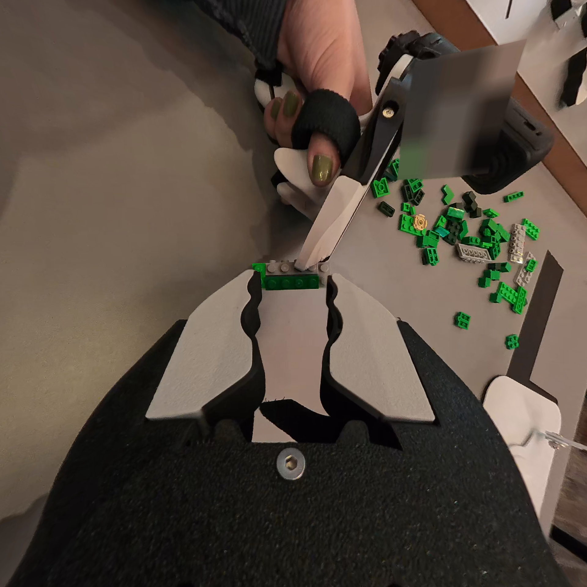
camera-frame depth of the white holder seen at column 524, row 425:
12.4 inches
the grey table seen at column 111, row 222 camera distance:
6.5 inches
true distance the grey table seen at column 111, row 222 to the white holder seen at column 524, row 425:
19.3 inches
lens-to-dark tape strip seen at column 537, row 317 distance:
13.0 inches
